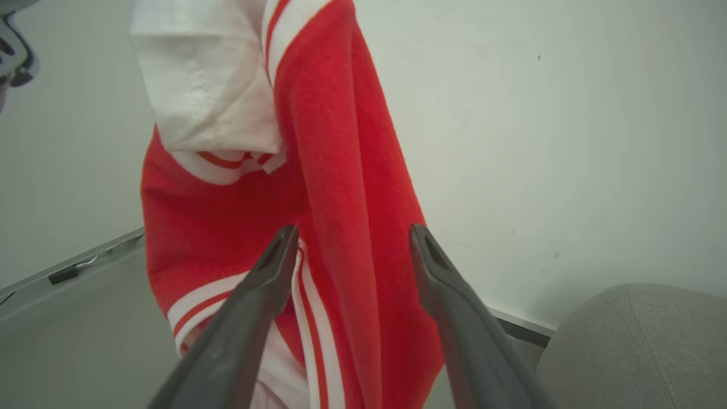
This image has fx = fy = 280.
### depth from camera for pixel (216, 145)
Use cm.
10.9 centimeters

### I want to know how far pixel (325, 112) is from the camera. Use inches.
4.0 inches

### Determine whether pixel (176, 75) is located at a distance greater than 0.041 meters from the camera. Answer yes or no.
yes

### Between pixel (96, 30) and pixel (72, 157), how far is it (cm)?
29.8 centimeters

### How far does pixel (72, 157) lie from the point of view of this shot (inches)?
24.5 inches

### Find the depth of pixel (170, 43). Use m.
0.092 meters

